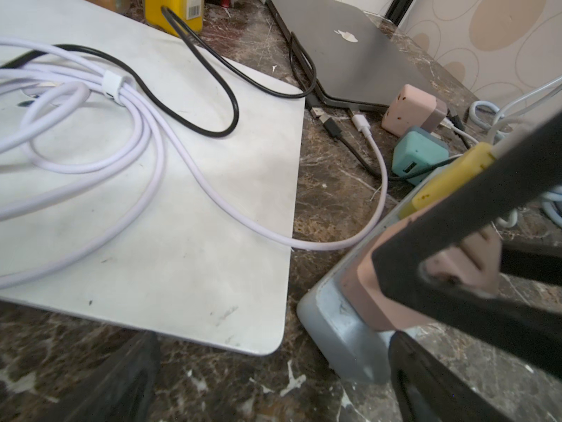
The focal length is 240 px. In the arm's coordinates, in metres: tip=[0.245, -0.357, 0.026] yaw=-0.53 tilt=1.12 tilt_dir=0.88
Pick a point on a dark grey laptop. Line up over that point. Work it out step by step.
Dark grey laptop: pixel (365, 71)
Where the gripper would land: (261, 349)
Error right in the image: about 0.127 m
Error up in the image: about 0.293 m
Image right, in the arm's axes = (cos(yaw), sin(yaw)) = (cos(-0.53), sin(-0.53)) = (0.863, -0.506)
Image up, in the arm's axes = (-sin(yaw), cos(yaw)) = (0.506, 0.863)
Move = error right * image right + error up * image up = 0.127 * (0.863, -0.506) + 0.293 * (0.506, 0.863) = (0.258, 0.189) m
New position = tip + move = (0.245, -0.357) + (0.258, 0.189) = (0.503, -0.168) m
Length of the move = sqrt(0.258^2 + 0.189^2) = 0.320 m
Lined up already (within 0.02 m)? 0.320 >= 0.02, so no
